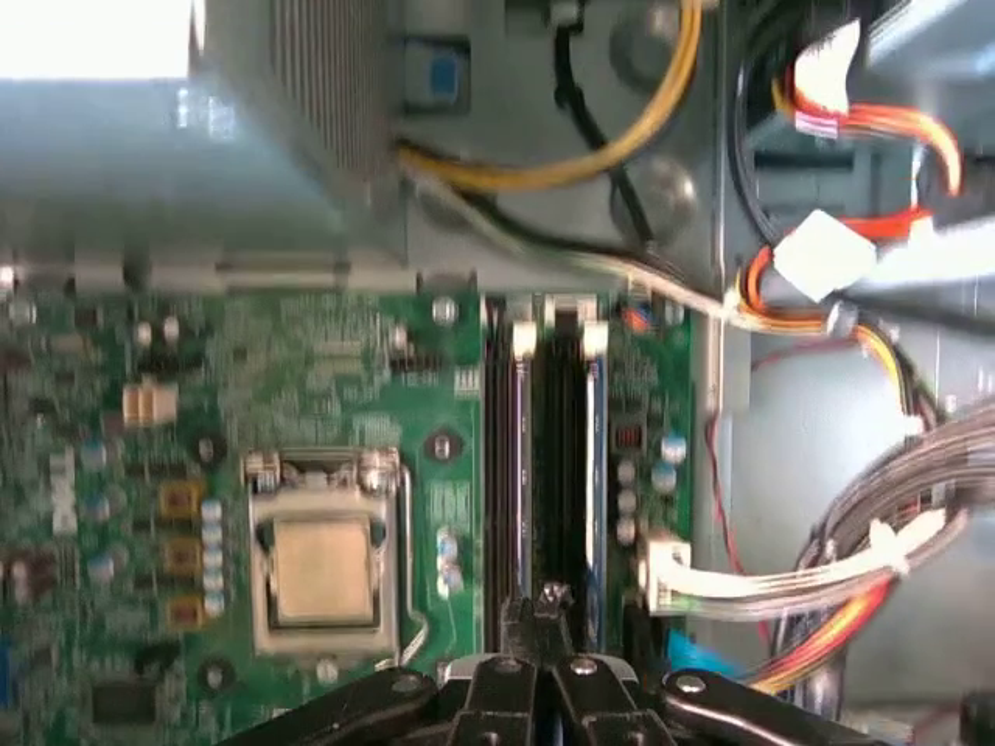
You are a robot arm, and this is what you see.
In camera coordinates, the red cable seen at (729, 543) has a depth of 218 millimeters.
